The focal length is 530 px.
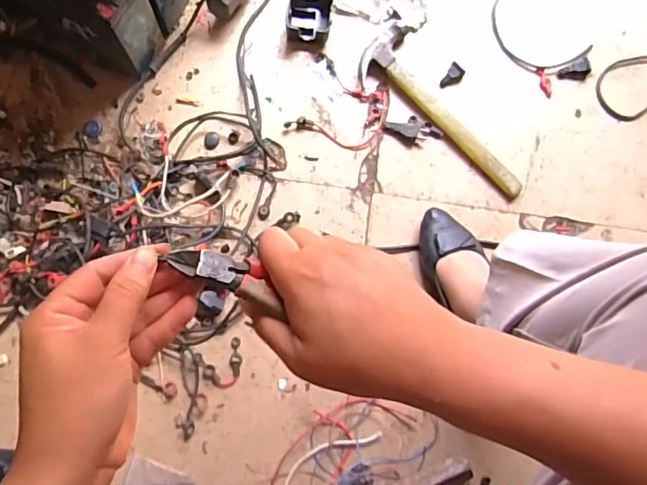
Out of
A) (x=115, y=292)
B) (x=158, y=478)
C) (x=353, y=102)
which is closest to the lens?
(x=115, y=292)

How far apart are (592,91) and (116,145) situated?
2.490 feet

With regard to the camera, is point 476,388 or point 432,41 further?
point 432,41

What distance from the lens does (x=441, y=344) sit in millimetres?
298

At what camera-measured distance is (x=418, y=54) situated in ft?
2.831

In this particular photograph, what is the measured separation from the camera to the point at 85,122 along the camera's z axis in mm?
806

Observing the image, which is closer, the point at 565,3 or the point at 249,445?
the point at 249,445

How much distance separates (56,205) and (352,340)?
644 mm

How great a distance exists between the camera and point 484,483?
78.5 cm

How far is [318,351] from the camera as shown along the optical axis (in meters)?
0.308

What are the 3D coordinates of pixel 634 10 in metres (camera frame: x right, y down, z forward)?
(0.510, -0.387, 0.917)

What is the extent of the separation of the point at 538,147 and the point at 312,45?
390 mm

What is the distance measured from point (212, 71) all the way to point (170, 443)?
0.565 meters

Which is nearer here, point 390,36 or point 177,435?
point 177,435

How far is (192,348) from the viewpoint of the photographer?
0.760 m

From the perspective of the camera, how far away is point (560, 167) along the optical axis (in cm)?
85.8

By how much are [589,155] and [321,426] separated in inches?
22.71

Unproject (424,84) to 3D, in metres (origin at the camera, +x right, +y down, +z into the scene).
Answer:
(0.157, -0.251, 0.848)

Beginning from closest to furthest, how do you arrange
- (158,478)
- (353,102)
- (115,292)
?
(115,292)
(158,478)
(353,102)

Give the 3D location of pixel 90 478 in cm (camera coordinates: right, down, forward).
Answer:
(-12.0, 12.1, 27.3)

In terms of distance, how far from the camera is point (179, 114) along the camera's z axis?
2.701 feet

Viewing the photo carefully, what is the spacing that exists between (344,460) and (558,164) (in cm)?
54.2

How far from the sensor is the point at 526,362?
0.967 feet
